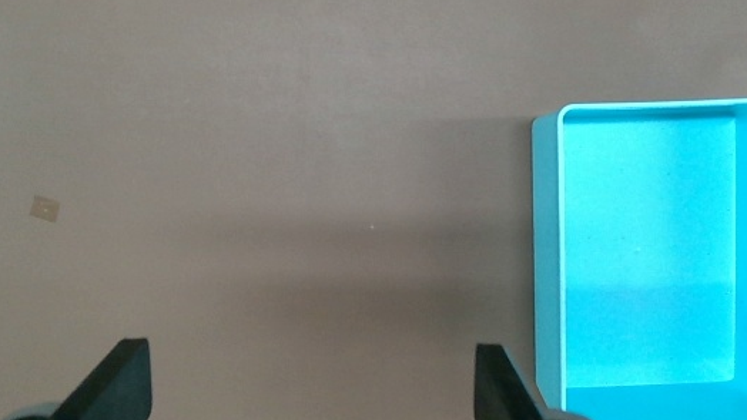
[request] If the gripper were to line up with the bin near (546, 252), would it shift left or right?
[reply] right
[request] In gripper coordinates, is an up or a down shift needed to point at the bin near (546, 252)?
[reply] down
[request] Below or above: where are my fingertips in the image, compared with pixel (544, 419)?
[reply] above
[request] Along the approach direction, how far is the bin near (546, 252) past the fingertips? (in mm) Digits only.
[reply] 375
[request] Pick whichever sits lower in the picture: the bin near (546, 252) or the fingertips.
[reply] the fingertips
